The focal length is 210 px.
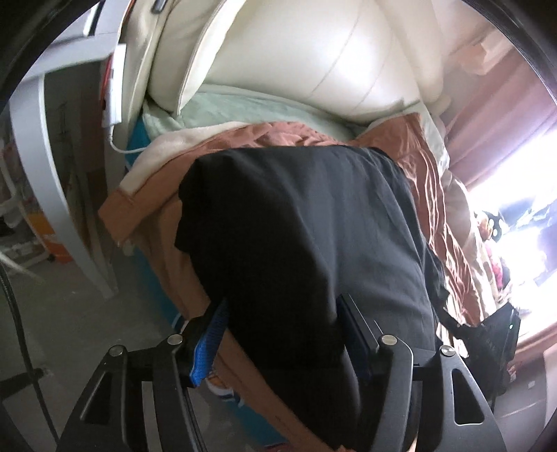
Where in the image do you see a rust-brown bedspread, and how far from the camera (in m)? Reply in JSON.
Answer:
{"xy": [428, 181], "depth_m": 0.598}

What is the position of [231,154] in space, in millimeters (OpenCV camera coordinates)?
(-28, -50, 113)

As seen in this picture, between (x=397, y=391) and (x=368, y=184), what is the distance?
17.2 cm

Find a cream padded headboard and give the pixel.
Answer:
(313, 52)

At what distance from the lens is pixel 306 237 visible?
0.331 feet

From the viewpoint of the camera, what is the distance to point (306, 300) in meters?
0.094

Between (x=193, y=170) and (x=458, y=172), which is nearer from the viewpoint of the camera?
(x=193, y=170)

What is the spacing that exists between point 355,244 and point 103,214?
22.3cm

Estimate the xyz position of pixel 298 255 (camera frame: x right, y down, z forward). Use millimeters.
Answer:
(9, 6, 98)

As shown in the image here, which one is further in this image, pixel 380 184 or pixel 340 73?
pixel 340 73

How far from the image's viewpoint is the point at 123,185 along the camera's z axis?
0.518ft

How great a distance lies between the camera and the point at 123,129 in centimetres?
17.5

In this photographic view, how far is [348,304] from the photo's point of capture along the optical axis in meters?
0.096

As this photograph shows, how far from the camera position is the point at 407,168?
22.46 inches

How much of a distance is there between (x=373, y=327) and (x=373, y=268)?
6.4 cm

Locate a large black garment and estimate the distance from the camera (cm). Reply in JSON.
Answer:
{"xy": [296, 226], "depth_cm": 10.1}

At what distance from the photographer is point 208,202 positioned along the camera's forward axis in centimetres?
11.2

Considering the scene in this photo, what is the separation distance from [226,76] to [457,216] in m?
1.200

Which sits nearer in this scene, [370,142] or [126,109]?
[126,109]

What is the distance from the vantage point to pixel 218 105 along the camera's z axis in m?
0.278

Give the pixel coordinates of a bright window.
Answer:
(522, 173)
